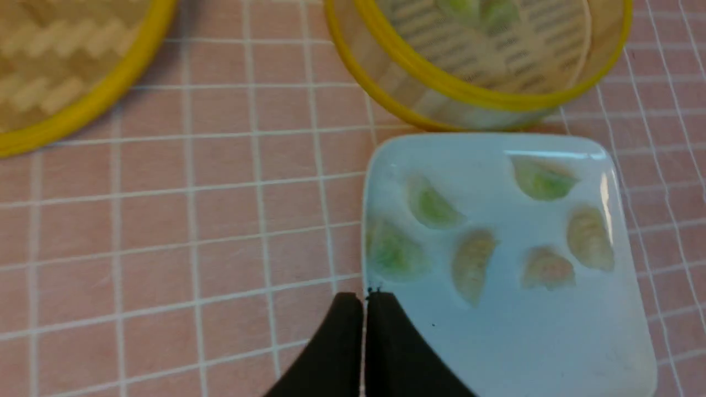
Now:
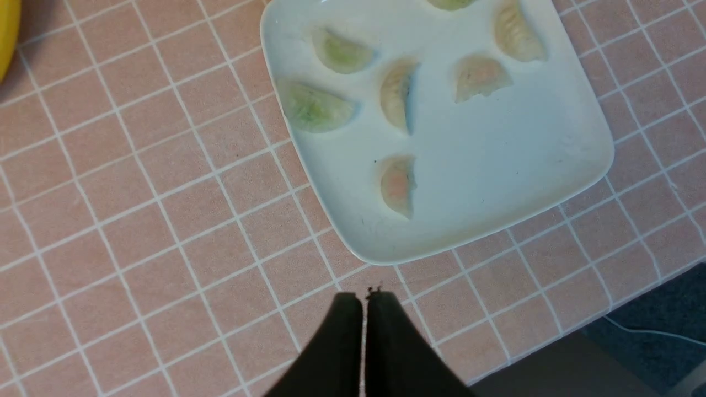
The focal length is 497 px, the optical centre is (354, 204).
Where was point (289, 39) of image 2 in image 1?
[387, 178]
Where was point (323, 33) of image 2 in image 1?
[424, 184]
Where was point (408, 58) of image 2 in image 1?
[488, 231]
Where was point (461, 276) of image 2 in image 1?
out of view
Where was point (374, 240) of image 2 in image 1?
out of view
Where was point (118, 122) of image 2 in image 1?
[187, 203]
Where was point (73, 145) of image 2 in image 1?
[128, 213]
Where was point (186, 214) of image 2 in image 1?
[226, 327]
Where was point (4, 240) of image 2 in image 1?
[4, 300]
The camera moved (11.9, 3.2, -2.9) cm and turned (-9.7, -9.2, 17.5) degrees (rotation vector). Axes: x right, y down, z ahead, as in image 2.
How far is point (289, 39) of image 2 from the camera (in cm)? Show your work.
Match in image 1: (387, 178)
Lens distortion: small
With the camera's turn undone = (387, 178) rotated by (9.7, 9.2, -17.5) degrees = (446, 70)
Shift in x = 446 - 289 = 157 px
Pixels from centre = 446 - 354 = 92 px
Depth = (focal length × move right - pixels from centre × move ahead) / shift = (497 × 11.9 - 92 × (-2.9)) / 157 = (5914.3 - (-266.8)) / 157 = 6181.1 / 157 = 39.4 cm
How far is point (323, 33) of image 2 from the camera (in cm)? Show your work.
Match in image 1: (424, 184)
Lens distortion: small
With the camera's turn undone = (424, 184) rotated by (9.7, 9.2, -17.5) degrees = (487, 63)
Shift in x = 487 - 323 = 164 px
Pixels from centre = 487 - 354 = 133 px
Depth = (focal length × move right - pixels from centre × move ahead) / shift = (497 × 11.9 - 133 × (-2.9)) / 164 = (5914.3 - (-385.7)) / 164 = 6300 / 164 = 38.4 cm
